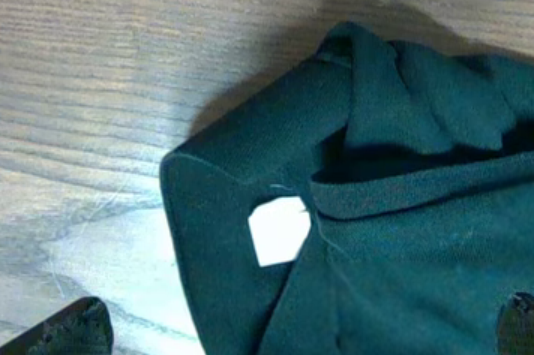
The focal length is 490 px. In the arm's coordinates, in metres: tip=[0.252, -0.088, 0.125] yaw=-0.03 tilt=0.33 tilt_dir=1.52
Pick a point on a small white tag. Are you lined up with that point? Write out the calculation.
Small white tag: at (278, 231)
Spot straight below the gripper: (301, 187)
Gap right in the picture ≈ -0.010 m
Gap up in the picture ≈ -0.022 m
Picture right, in the arm's axes = (cos(yaw), sin(yaw)) = (cos(-0.03), sin(-0.03)) = (1.000, -0.030)
Picture up, in the arm's axes = (-sin(yaw), cos(yaw)) = (0.030, 1.000)
Move = gap right × picture right + gap up × picture up = -0.010 × (1.000, -0.030) + (-0.022) × (0.030, 1.000) = (-0.011, -0.022) m
Goal = tip + move = (0.252, -0.088) + (-0.011, -0.022) = (0.241, -0.110) m
Length of the move = √((-0.011)² + (-0.022)²) = 0.025 m
Lined up (within 0.02 m)? 0.025 ≥ 0.02, so no
